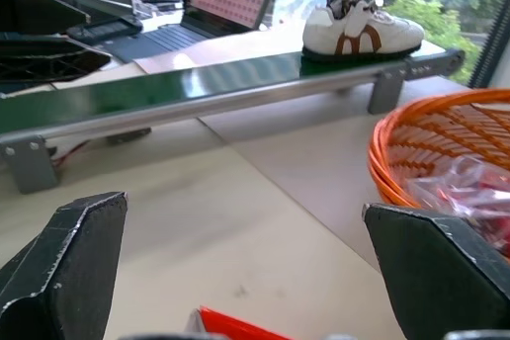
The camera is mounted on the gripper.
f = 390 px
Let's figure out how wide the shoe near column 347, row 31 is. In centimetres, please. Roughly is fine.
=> That'd be about 7 centimetres.
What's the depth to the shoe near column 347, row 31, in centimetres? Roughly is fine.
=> It's about 46 centimetres away.
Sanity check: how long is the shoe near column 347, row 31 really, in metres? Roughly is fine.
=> close to 0.15 metres
